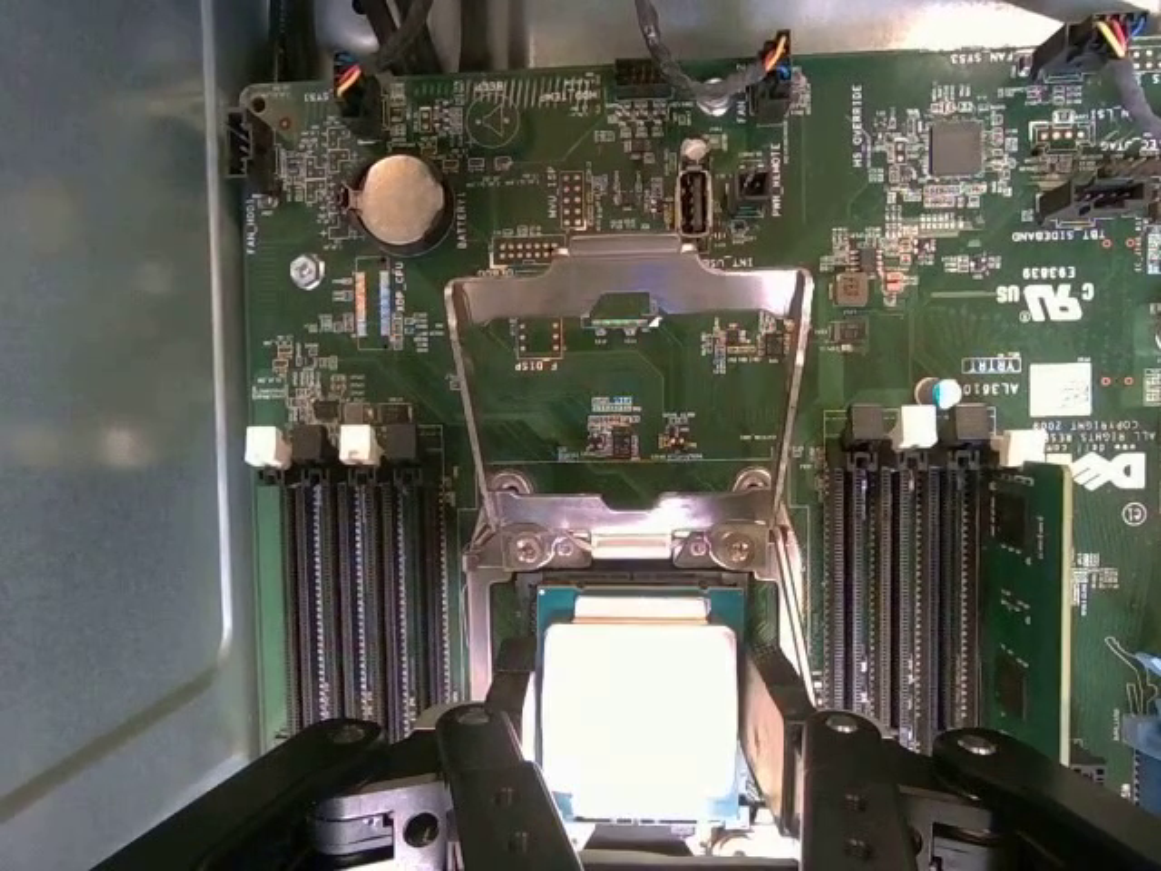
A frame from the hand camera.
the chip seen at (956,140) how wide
1.1 centimetres
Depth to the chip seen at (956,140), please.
15.4 centimetres
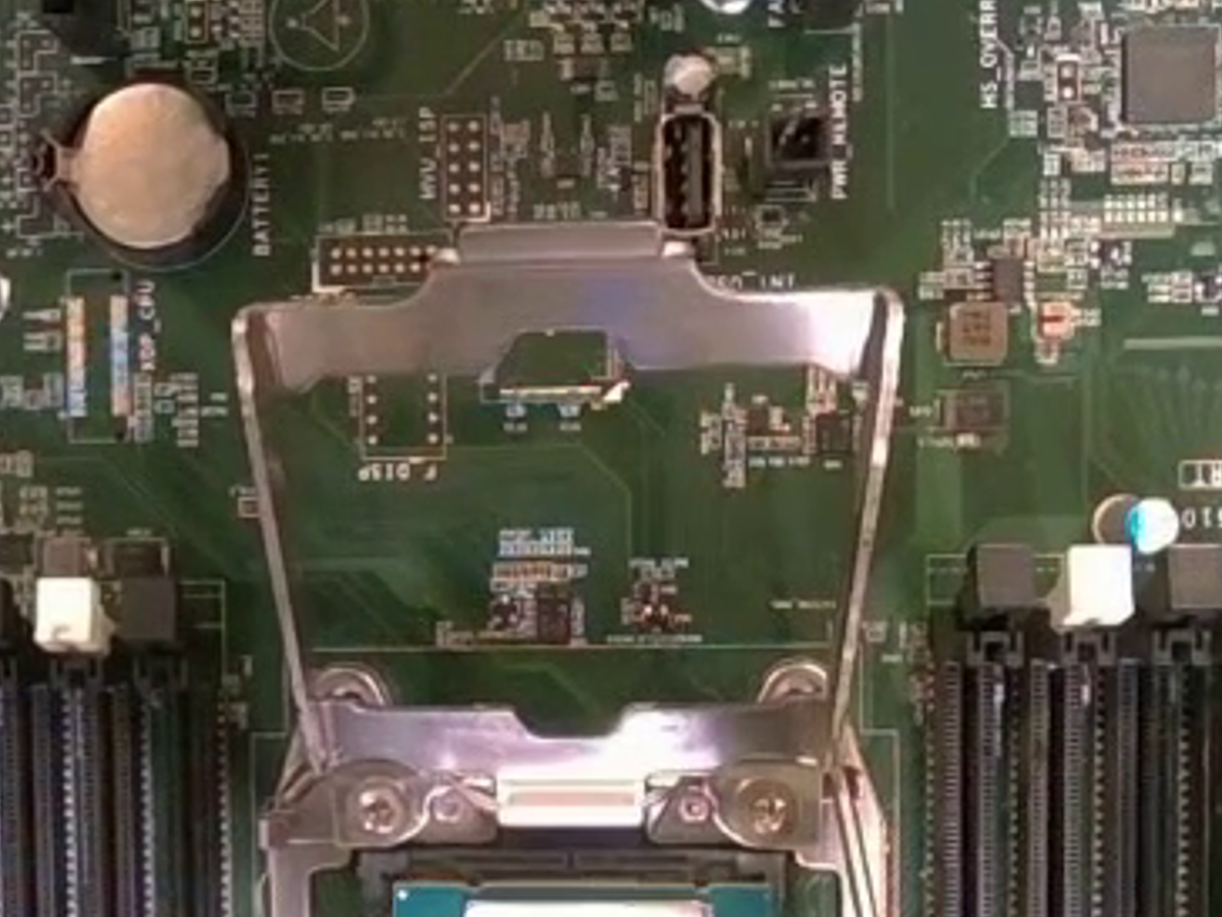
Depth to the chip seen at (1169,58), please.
15.6 centimetres
